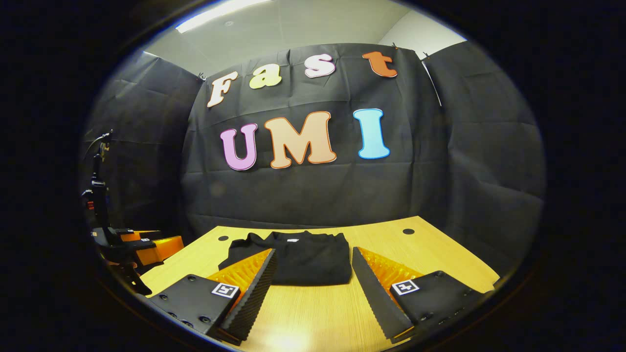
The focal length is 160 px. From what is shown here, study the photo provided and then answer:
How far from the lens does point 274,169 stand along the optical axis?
0.832 metres

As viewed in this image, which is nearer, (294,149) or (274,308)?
(274,308)

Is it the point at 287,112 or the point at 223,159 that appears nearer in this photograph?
the point at 287,112

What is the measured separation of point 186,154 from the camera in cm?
87.9

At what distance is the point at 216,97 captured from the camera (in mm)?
797

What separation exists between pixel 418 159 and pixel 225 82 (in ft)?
4.443

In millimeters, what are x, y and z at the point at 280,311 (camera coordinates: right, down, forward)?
(-63, 290, 244)

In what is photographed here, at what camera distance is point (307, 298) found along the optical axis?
0.944 feet

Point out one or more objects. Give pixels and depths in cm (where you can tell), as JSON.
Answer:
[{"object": "dark stand", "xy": [100, 195]}, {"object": "table", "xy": [313, 318]}, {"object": "garment", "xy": [298, 263], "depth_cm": 39.2}]

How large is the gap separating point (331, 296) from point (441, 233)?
50.2 centimetres

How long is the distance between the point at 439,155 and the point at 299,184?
81.1 cm

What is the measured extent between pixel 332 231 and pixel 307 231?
110 mm

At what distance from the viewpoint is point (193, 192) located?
0.928 m

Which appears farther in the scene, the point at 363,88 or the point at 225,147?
the point at 225,147

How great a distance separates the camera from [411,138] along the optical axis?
0.678 meters

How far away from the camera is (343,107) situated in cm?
72.2

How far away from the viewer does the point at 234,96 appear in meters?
0.800

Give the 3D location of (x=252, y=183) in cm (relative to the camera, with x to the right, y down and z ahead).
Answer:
(-32.2, -5.0, 86.9)
